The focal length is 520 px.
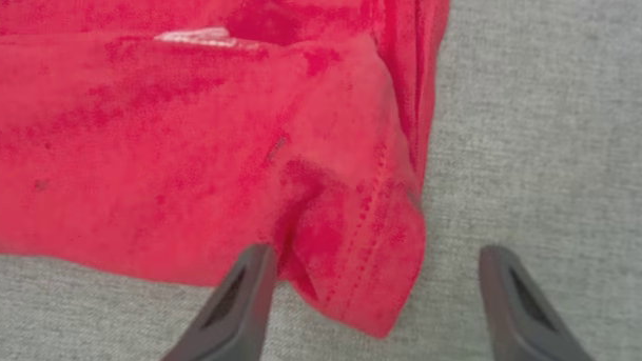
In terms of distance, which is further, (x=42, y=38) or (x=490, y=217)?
(x=42, y=38)

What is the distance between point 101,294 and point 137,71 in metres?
0.06

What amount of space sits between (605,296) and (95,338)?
0.14m

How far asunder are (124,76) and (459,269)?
0.351 ft

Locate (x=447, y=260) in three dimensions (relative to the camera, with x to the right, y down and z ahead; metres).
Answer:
(0.035, 0.022, 0.140)

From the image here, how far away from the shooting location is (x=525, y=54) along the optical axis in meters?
0.15

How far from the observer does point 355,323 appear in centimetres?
13.2

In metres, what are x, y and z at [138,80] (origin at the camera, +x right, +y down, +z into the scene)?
(-0.050, -0.028, 0.151)

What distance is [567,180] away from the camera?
5.55 inches

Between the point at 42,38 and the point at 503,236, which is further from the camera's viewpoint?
the point at 42,38

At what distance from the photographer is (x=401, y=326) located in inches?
5.43

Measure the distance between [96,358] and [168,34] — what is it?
94mm

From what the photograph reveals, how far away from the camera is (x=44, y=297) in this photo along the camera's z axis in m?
0.15

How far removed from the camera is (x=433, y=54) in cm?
15.2

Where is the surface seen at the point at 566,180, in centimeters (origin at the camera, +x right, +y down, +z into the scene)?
(7.0, 0.0, 14.1)

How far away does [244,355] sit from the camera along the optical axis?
0.276 ft

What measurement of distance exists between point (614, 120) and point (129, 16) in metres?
0.15

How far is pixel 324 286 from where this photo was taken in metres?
0.13

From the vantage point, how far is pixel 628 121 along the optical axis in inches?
5.64

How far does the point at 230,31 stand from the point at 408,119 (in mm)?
57
